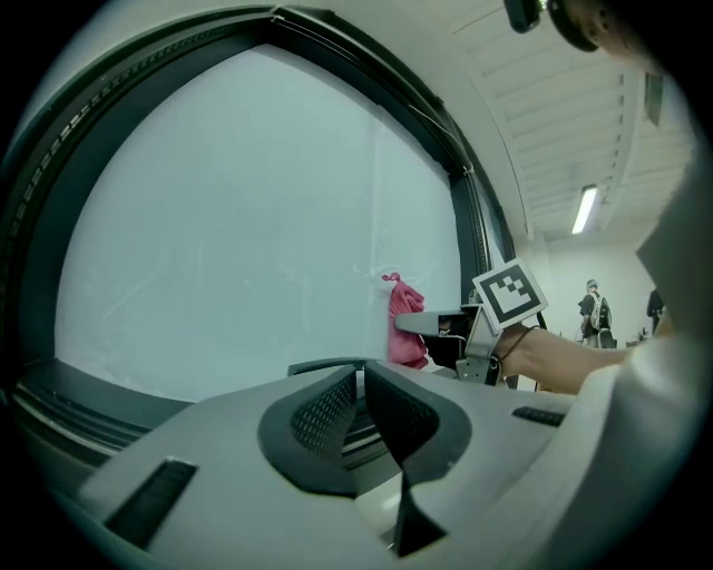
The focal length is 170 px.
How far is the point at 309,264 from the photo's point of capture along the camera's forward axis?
0.666 feet

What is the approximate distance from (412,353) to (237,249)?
0.264 meters

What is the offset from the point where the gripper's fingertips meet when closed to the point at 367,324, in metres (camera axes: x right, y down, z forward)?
(0.004, 0.011, 0.137)

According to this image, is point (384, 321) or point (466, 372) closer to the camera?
point (466, 372)

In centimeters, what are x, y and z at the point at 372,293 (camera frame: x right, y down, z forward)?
(2.2, 1.8, 26.2)

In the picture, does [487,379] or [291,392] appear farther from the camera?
[487,379]

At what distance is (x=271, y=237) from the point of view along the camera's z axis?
17.7cm

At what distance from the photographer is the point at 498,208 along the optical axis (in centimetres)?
170.7

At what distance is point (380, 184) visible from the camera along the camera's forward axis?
0.313 metres

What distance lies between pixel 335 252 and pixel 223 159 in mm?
192

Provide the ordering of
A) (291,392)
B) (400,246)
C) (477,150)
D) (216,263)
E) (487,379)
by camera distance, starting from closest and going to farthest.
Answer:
(291,392)
(216,263)
(487,379)
(400,246)
(477,150)

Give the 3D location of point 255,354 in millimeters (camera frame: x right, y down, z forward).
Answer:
(-108, 76, 151)

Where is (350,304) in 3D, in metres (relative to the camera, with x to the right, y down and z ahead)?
(-0.012, 0.032, 0.233)

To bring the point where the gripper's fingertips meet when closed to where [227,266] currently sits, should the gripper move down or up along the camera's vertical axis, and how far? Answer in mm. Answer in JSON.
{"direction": "up", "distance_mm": 69}

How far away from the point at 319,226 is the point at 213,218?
0.128 meters

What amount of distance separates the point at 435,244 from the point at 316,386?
0.439m

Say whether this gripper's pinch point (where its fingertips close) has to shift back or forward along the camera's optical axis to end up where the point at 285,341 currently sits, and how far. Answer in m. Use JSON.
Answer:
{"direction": "forward", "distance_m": 0.063}

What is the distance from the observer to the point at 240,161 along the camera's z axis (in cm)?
15.6

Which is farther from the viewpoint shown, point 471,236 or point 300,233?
point 471,236

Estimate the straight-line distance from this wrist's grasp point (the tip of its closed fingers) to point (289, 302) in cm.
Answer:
11.7

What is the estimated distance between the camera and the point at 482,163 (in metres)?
1.197

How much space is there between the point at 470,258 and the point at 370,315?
1.452ft

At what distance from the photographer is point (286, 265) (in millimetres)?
185

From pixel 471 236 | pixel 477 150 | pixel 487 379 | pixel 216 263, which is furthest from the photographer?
pixel 477 150

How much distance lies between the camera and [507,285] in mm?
148

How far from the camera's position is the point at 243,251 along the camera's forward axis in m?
0.157

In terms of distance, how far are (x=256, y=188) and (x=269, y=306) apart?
0.468 feet
